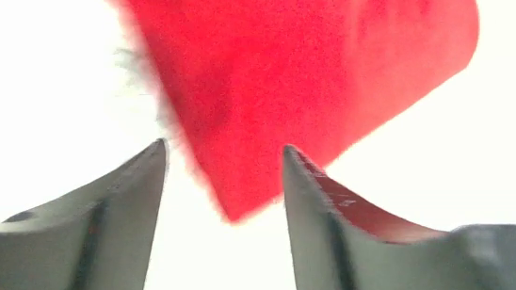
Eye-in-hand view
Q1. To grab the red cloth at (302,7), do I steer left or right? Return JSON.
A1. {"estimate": "right"}

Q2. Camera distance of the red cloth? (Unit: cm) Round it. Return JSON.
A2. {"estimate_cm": 25}

